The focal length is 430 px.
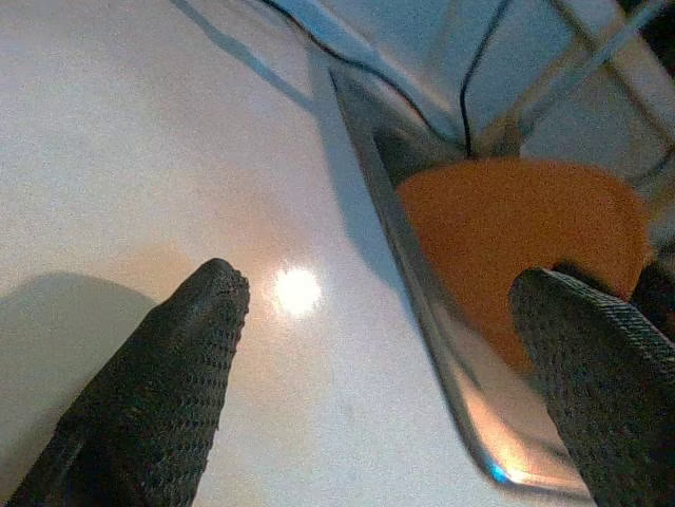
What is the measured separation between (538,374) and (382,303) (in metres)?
0.107

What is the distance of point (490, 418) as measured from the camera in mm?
185

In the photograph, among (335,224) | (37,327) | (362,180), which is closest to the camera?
(37,327)

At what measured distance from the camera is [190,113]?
0.193 metres

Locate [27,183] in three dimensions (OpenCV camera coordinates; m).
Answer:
(-0.087, -0.020, 0.117)

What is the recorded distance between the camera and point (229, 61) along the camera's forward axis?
0.266 m

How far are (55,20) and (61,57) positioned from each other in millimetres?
26

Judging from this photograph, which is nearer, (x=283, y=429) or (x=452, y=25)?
(x=283, y=429)

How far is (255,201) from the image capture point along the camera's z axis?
0.595 feet

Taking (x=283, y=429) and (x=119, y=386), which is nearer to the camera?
(x=119, y=386)

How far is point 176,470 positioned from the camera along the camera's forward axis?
0.215ft

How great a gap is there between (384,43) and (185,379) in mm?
491

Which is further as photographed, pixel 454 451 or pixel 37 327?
pixel 454 451

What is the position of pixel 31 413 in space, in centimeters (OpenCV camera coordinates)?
(-6.3, 3.2, 8.6)

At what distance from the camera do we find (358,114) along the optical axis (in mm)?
371

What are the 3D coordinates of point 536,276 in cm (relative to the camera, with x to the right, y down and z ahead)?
(4.3, 0.4, 9.4)

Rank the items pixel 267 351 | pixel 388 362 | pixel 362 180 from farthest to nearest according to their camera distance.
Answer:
pixel 362 180 → pixel 388 362 → pixel 267 351

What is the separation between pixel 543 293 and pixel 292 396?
0.255ft

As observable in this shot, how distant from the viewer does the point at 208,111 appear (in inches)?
8.10

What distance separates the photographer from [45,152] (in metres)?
0.127

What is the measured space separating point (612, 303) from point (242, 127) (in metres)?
0.190

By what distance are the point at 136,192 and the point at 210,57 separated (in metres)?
0.149

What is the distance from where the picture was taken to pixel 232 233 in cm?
15.7
